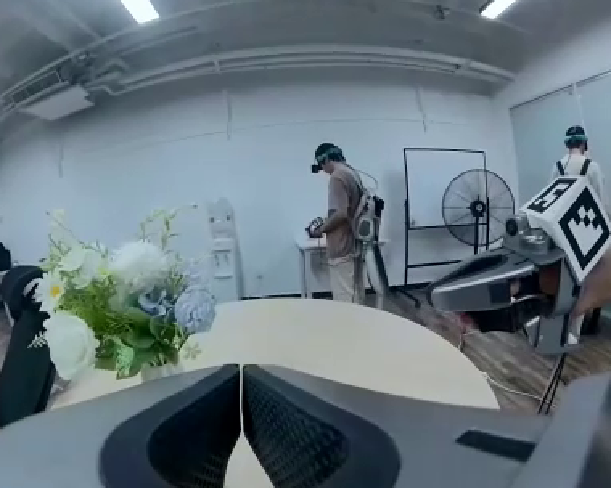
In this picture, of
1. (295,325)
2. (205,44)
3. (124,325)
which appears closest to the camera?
(124,325)

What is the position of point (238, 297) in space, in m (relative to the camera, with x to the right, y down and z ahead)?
(-0.738, 0.620, 2.642)

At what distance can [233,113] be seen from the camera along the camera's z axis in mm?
2581

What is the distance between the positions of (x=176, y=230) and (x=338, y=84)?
2.671 m

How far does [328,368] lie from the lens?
0.547m

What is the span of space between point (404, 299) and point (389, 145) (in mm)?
1816

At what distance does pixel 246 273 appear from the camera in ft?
9.257

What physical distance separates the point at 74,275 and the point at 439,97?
3.940m

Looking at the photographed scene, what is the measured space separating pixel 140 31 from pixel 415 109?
3353 mm

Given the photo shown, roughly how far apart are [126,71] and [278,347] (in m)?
3.169

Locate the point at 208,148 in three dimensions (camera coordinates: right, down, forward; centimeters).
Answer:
(-109.1, -114.8, 257.4)

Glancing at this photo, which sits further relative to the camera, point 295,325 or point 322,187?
point 322,187

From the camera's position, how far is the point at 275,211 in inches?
109.83

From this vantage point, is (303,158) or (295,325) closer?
(295,325)

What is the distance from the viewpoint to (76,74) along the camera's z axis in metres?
1.613

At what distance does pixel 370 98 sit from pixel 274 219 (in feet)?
6.234

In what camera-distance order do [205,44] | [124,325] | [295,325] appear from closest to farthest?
1. [124,325]
2. [295,325]
3. [205,44]

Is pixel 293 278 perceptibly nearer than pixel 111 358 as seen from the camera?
No

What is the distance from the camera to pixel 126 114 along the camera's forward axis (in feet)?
7.625

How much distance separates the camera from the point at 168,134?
2463mm

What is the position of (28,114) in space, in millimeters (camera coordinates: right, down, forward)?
(-4142, -2181, 1927)

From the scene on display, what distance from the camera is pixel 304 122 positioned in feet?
8.948

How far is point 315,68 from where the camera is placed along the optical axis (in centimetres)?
266.6
